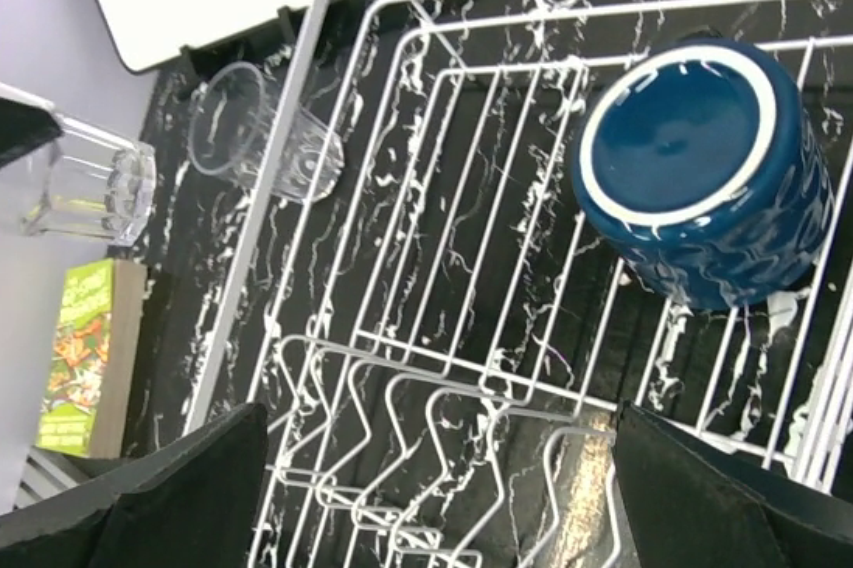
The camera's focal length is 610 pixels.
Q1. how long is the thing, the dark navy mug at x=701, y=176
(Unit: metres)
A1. 0.114 metres

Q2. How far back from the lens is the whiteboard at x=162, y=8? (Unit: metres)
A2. 0.590 metres

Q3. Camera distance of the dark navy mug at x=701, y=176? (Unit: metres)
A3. 0.212 metres

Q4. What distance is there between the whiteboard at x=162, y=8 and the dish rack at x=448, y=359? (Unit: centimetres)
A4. 48.2 centimetres

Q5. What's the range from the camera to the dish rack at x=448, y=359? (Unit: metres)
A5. 0.390 metres

